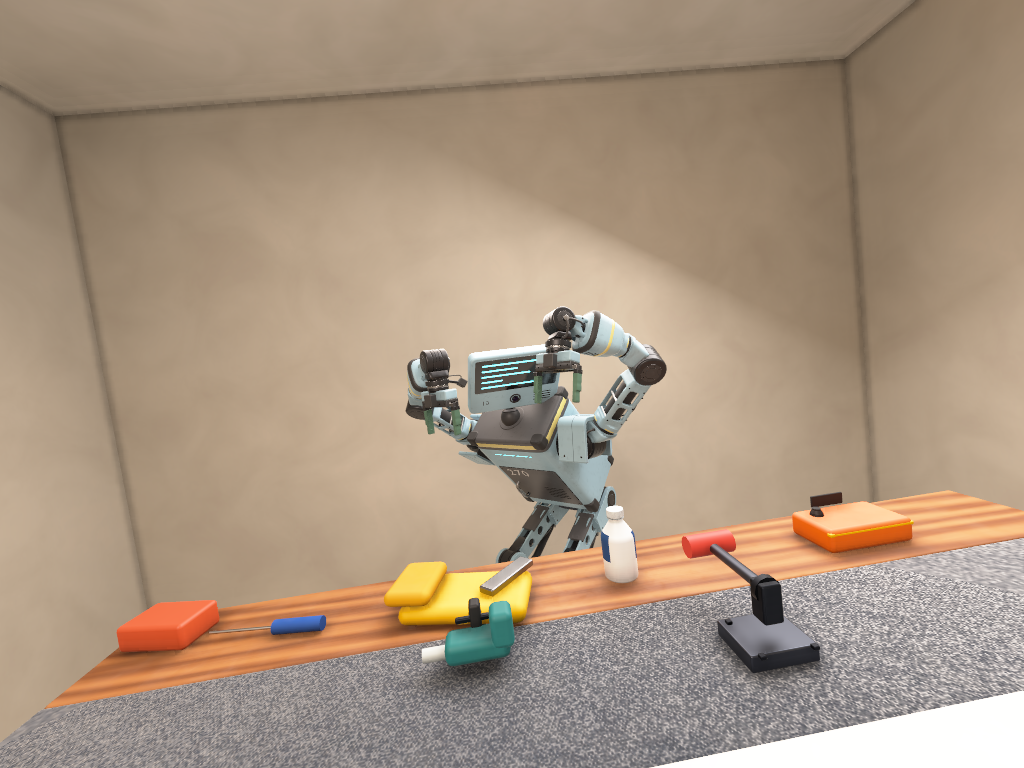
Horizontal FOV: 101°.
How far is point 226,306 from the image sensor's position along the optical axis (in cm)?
205.5

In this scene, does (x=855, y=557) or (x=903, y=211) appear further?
(x=903, y=211)

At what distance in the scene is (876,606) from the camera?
680mm

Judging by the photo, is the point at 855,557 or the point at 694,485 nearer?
the point at 855,557

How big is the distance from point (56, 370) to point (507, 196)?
6.999ft

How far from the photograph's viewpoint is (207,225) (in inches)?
79.82

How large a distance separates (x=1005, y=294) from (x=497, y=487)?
2.303 meters

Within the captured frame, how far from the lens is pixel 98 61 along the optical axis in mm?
1667

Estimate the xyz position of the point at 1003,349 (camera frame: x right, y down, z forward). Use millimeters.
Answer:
(2007, -141, 1734)

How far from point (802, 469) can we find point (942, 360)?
0.801 metres

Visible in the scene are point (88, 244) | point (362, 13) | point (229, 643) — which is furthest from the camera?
point (88, 244)

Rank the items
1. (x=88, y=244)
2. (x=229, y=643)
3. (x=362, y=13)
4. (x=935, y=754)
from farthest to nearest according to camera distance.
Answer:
1. (x=88, y=244)
2. (x=362, y=13)
3. (x=229, y=643)
4. (x=935, y=754)

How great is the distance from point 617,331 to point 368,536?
1717mm

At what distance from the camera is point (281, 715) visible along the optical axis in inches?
23.92

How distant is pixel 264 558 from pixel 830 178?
11.691 feet

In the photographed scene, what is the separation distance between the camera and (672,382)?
7.452ft

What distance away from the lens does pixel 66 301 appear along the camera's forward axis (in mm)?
1888

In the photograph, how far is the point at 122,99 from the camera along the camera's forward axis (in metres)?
1.892

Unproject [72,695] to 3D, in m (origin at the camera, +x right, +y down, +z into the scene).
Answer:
(-0.729, 0.517, 0.705)

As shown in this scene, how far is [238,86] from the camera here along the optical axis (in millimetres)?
1901

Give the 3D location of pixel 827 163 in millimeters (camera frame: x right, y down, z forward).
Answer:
(1691, -1182, 2277)

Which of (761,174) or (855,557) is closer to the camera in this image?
(855,557)

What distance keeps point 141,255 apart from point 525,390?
1.994 meters
